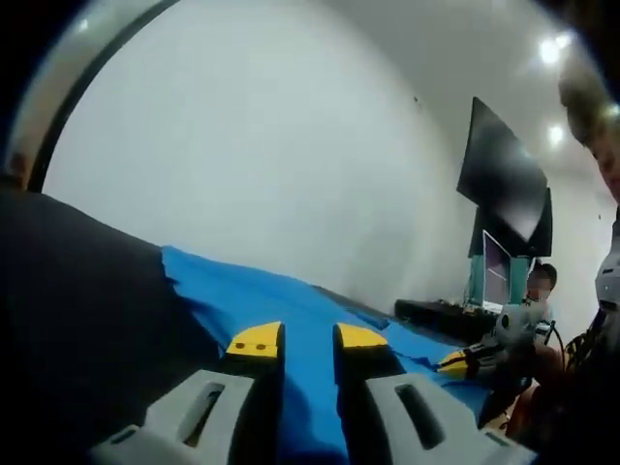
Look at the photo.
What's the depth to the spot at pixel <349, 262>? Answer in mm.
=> 949
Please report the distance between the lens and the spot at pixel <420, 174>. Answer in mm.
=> 1265
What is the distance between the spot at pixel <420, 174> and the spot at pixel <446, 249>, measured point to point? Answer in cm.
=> 92.6
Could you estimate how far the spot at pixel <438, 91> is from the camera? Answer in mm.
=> 1333
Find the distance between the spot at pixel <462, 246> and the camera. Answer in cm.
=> 205.7
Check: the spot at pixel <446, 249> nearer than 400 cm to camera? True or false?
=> true
